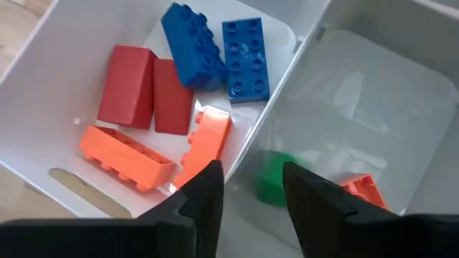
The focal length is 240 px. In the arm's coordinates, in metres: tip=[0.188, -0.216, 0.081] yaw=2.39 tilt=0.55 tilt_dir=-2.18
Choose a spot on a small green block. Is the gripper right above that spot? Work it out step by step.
Small green block: at (272, 175)
Where the gripper would land: (255, 172)
Offset right in the image ≈ 0.013 m
Offset up in the image ≈ -0.002 m
Image right, in the arm's axes = (cos(yaw), sin(yaw)) = (cos(2.39), sin(2.39)) = (-0.731, 0.683)
Image up, in the arm's axes = (-sin(yaw), cos(yaw)) = (-0.683, -0.731)
Move = offset right * image right + offset up * image up = 0.013 * (-0.731, 0.683) + (-0.002) * (-0.683, -0.731) = (-0.008, 0.010) m
New position = tip + move = (0.188, -0.216) + (-0.008, 0.010) = (0.180, -0.206) m
Distance to move = sqrt((-0.008)^2 + 0.010^2) = 0.013 m
Lined up (within 0.02 m)? 0.013 < 0.02, so yes
